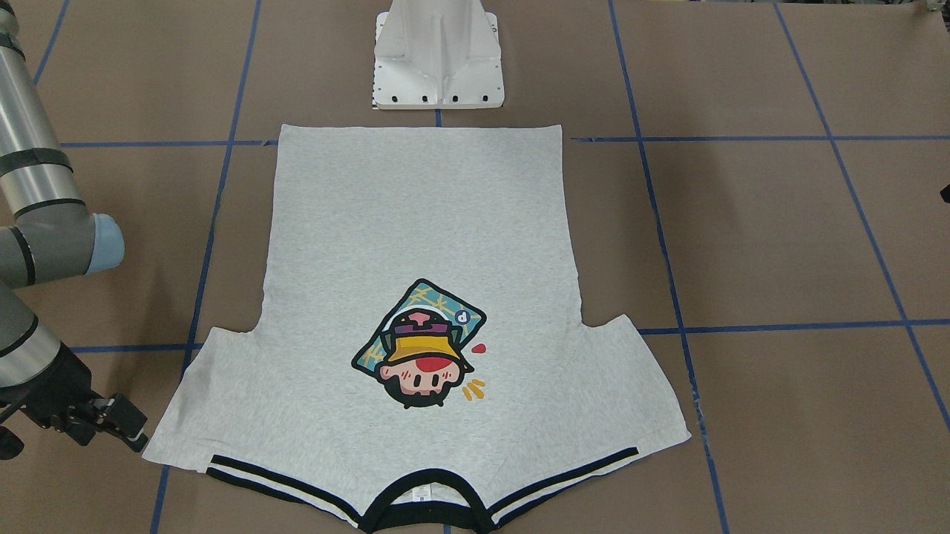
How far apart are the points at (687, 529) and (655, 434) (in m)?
0.132
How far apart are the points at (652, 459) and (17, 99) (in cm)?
98.0
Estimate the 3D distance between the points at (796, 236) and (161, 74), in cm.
127.4
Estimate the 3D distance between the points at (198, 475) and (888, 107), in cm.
146.6
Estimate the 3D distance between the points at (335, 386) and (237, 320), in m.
0.203
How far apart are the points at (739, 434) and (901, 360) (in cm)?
32.5
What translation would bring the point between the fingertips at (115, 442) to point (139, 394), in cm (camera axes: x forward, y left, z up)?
9.0, 2.7, 4.2
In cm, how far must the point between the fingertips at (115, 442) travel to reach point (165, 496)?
10.5
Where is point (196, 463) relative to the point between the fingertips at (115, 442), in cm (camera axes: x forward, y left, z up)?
4.2, -8.6, -4.4
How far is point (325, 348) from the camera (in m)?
0.813
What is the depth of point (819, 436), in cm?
79.4
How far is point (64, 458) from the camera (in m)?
0.736
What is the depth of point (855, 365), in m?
0.845
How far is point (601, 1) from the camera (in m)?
1.186
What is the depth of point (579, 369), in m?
0.815
